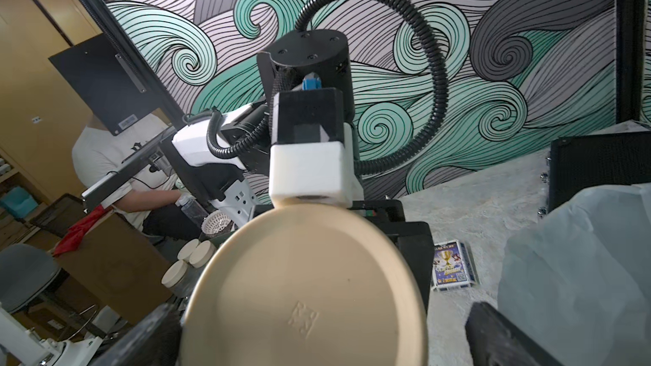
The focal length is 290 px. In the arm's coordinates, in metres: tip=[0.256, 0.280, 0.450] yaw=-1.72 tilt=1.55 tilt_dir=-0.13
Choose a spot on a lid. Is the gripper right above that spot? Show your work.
Lid: pixel (304, 336)
Going straight down, the gripper lands at: (321, 319)
Offset right in the image ~ -0.005 m
Offset up in the image ~ -0.006 m
Image right, in the arm's axes = (cos(yaw), sin(yaw)) = (cos(-1.72), sin(-1.72)) = (-0.149, -0.989)
Image up, in the arm's axes = (-sin(yaw), cos(yaw)) = (0.989, -0.149)
Move = offset right * image right + offset up * image up = -0.005 * (-0.149, -0.989) + (-0.006) * (0.989, -0.149) = (-0.005, 0.006) m
Goal = tip + move = (0.256, 0.280) + (-0.005, 0.006) = (0.251, 0.286) m
Distance to move = sqrt((-0.005)**2 + 0.006**2) = 0.008 m
Lined up (within 0.02 m)? 0.008 < 0.02, so yes
